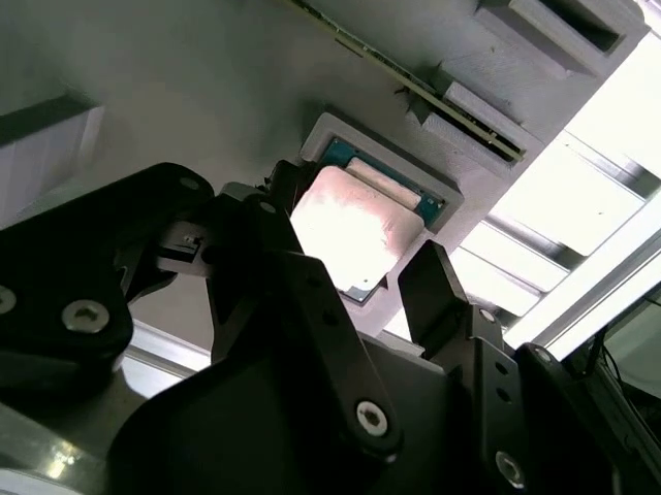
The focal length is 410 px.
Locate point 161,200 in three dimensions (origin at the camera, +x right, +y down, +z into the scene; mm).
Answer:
(-41, -11, 99)

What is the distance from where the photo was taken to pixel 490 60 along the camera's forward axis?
0.130 m

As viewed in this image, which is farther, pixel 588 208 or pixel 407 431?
pixel 588 208

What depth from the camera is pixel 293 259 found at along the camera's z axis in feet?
0.313

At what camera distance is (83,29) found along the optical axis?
5.17 inches

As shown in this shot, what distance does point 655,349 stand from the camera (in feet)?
3.643

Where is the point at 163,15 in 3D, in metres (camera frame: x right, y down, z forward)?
(-0.052, -0.073, 0.128)

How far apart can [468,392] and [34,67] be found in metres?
0.168

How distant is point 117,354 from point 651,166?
0.608 feet

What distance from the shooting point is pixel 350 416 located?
0.063 m

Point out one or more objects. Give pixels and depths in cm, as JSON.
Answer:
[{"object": "cpu", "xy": [352, 223], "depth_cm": 14.6}]

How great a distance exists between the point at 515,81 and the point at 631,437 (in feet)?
3.463

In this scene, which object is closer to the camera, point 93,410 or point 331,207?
point 93,410

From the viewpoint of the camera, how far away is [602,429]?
0.302 ft

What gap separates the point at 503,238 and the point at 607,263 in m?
0.049

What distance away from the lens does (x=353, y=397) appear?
0.067m

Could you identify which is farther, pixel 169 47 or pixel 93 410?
pixel 169 47

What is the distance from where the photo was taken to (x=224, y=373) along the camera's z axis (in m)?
0.070
